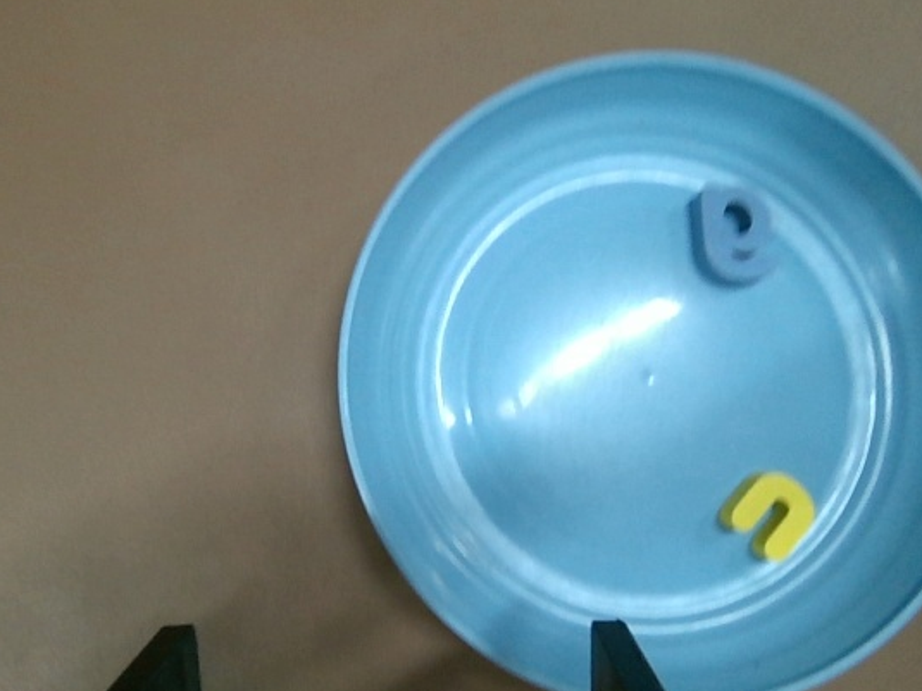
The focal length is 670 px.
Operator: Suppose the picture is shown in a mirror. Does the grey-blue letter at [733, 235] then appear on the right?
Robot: no
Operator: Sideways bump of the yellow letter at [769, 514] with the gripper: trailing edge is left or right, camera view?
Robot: left
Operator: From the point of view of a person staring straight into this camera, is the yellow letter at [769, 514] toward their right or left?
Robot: left
